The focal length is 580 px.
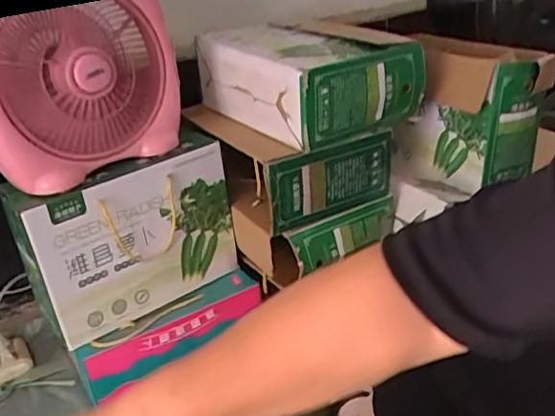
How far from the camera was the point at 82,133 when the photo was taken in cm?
90.3

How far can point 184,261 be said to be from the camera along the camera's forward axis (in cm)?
106.0

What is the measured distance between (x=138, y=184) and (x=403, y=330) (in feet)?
2.32

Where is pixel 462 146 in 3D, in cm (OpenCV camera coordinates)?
(36.1, -12.0, 113.3)

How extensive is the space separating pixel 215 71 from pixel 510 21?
64.1 centimetres

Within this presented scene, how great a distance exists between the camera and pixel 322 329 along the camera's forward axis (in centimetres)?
33.3

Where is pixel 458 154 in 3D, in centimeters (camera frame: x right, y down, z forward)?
(35.7, -10.6, 114.4)

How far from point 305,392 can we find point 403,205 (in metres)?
0.85

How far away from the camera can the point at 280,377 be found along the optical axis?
0.33 meters

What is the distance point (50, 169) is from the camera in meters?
0.90

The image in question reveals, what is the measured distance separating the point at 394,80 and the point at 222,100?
388 mm

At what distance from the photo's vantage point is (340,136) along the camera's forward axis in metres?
0.99

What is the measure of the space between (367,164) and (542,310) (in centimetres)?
75.2

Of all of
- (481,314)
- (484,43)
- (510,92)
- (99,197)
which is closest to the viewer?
(481,314)

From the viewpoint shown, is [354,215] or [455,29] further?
[455,29]

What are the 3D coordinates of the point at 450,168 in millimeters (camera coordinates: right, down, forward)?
(349, -80, 1174)

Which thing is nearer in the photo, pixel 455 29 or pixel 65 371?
pixel 65 371

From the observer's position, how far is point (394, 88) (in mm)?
1014

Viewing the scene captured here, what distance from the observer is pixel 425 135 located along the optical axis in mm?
1167

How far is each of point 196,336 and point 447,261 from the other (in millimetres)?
790

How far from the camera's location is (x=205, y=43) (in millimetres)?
1096

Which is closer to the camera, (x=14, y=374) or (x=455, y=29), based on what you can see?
(x=14, y=374)

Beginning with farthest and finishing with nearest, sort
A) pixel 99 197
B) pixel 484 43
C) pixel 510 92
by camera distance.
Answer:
pixel 484 43
pixel 510 92
pixel 99 197
